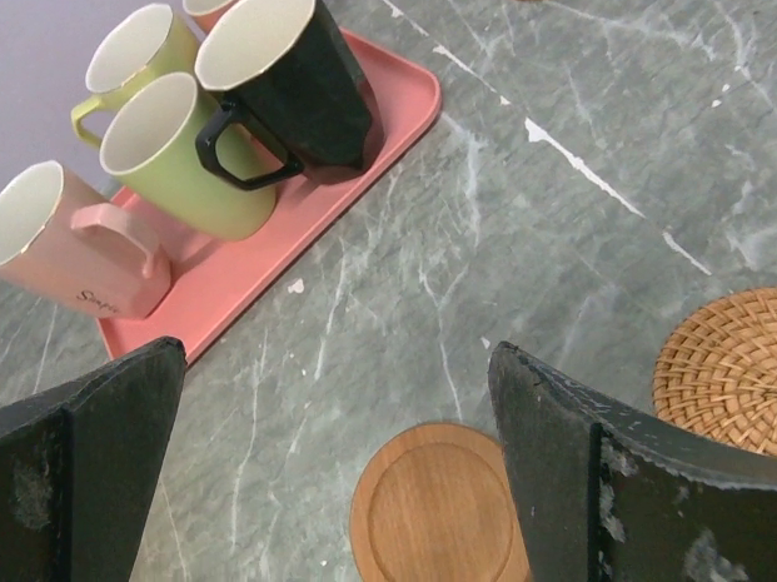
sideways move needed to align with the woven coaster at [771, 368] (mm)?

right: 171 mm

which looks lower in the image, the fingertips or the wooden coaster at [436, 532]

the wooden coaster at [436, 532]

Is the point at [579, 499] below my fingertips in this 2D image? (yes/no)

yes

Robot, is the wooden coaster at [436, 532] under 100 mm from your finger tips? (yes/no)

no

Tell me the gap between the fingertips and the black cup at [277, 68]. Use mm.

192 mm

